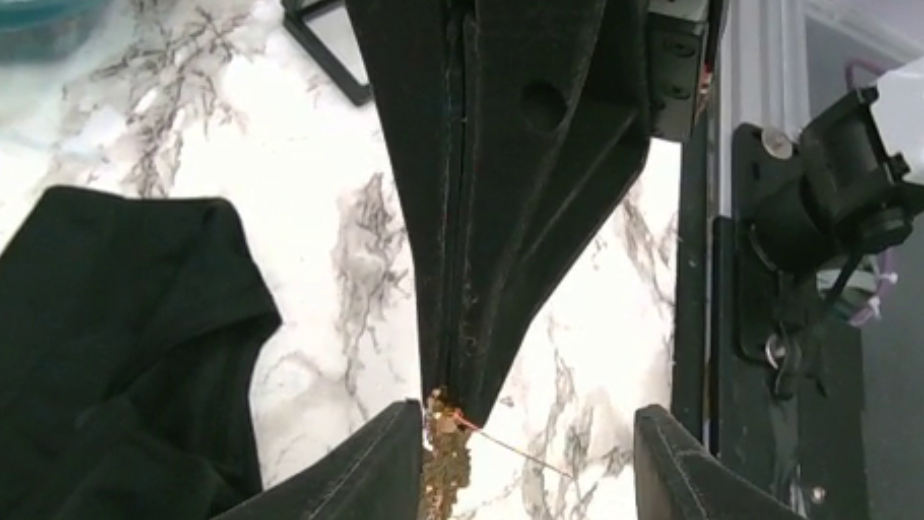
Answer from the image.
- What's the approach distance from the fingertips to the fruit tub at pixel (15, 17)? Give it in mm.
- 228 mm or so.
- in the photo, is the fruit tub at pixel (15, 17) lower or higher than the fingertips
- The fruit tub at pixel (15, 17) is higher in the photo.
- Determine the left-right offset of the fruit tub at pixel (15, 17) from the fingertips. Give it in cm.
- It comes to 22.2 cm to the left.
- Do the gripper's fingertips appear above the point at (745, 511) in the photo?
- Yes.
